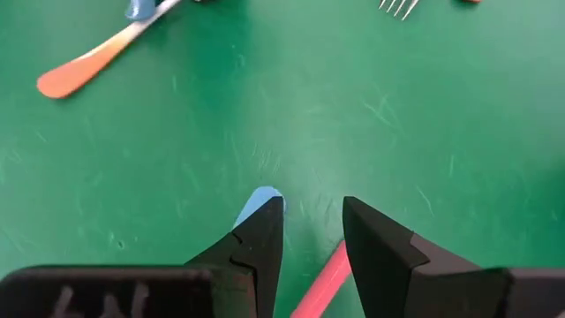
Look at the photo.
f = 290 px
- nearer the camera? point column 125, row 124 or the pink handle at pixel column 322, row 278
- Looks like the pink handle at pixel column 322, row 278.
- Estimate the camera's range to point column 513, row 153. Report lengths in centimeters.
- Point column 513, row 153 sits about 17.2 cm away.
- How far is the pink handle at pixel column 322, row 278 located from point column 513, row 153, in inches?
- Roughly 5.5 in.
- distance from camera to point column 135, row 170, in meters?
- Its depth is about 0.164 m.
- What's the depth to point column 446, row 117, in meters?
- It's about 0.179 m away.
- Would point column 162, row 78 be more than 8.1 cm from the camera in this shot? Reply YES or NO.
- YES.
